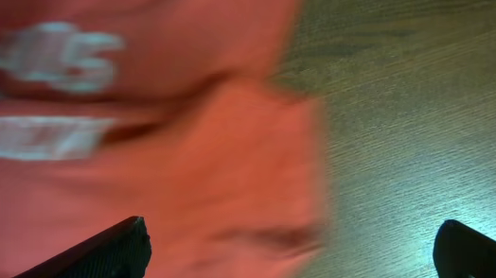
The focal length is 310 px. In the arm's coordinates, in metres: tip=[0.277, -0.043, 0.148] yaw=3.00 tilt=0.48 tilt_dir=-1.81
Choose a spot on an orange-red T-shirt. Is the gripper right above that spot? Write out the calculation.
Orange-red T-shirt: at (146, 130)
Where the gripper would land: (283, 173)
Gap right in the image ≈ -0.112 m
Gap up in the image ≈ 0.036 m
Image right, in the arm's axes = (cos(yaw), sin(yaw)) = (cos(3.00), sin(3.00)) = (-0.990, 0.141)
Image up, in the arm's axes = (-sin(yaw), cos(yaw)) = (-0.141, -0.990)
Move = gap right × image right + gap up × image up = -0.112 × (-0.990, 0.141) + 0.036 × (-0.141, -0.990) = (0.106, -0.051) m
Goal = tip + move = (0.277, -0.043) + (0.106, -0.051) = (0.383, -0.094) m
Distance to move = √(0.106² + (-0.051)²) = 0.118 m
Lined up (within 0.02 m)? 0.118 ≥ 0.02, so no
